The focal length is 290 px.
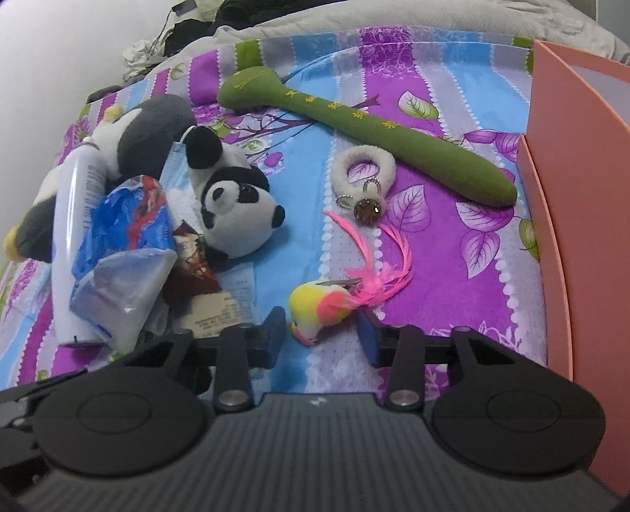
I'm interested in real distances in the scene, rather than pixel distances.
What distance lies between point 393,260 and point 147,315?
0.571 ft

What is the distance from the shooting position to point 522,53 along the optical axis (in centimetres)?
28.7

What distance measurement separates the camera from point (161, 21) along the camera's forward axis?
1.265m

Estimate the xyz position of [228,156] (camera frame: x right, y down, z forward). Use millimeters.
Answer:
(-71, -66, 214)

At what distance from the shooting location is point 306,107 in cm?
30.5

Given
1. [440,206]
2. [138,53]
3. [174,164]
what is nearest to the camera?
[440,206]

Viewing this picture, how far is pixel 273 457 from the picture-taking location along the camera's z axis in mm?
39

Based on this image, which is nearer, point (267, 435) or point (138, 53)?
point (267, 435)

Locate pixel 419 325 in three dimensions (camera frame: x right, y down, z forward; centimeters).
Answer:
(5.6, 4.8, 15.5)

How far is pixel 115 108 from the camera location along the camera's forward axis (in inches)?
10.95

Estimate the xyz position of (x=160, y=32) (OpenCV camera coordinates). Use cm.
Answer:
(-102.5, -135.0, 130.4)

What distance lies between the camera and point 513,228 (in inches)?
6.66

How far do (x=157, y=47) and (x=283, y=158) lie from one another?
1.648 m

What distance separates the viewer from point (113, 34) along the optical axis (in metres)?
1.039

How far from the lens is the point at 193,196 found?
239 mm

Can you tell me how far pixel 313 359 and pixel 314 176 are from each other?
161mm

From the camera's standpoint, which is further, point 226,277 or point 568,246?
point 226,277

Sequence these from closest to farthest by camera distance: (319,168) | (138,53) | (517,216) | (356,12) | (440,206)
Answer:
(517,216)
(440,206)
(319,168)
(356,12)
(138,53)

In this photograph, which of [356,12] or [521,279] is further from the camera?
[356,12]

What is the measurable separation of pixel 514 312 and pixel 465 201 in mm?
98

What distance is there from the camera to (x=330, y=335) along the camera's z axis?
162 millimetres

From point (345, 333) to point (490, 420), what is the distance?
12.2cm

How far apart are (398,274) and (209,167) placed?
0.158 meters
